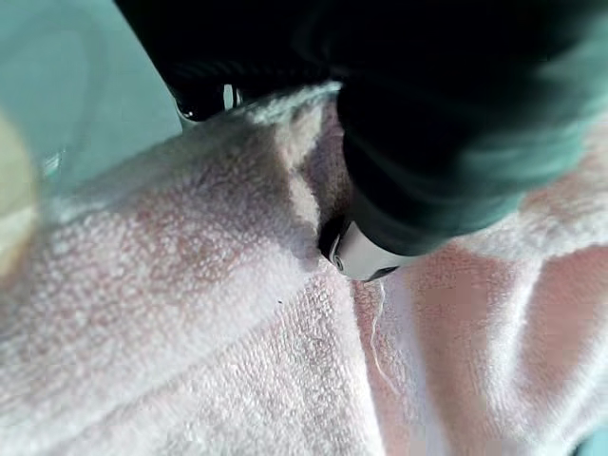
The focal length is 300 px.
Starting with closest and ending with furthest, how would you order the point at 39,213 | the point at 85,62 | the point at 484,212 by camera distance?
1. the point at 484,212
2. the point at 39,213
3. the point at 85,62

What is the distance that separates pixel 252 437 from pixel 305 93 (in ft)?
0.421

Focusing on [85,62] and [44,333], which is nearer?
[44,333]

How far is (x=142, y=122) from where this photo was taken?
16.9 centimetres

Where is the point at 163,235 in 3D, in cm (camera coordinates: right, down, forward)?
(-5.4, -0.4, 11.0)

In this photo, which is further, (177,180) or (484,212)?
(177,180)

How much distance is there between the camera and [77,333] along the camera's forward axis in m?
0.107

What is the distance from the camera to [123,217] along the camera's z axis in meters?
0.106

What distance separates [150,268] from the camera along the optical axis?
0.111m

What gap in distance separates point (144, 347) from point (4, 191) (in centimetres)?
14.7

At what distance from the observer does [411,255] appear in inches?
3.34

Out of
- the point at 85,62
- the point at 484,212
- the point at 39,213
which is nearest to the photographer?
the point at 484,212

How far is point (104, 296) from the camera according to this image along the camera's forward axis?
0.109 metres

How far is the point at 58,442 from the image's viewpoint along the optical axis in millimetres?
110

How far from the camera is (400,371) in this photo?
0.122 m

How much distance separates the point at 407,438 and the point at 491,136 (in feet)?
0.430

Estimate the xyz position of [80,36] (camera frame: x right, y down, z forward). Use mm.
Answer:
(-123, -112, 157)

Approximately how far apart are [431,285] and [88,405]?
5.46 inches

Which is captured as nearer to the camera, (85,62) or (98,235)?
(98,235)

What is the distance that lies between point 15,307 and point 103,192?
48 millimetres

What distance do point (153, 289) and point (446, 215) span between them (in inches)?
4.06

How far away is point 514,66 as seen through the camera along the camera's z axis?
0.137 feet

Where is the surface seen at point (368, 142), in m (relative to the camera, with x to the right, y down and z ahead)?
(0.012, -0.022, 0.063)
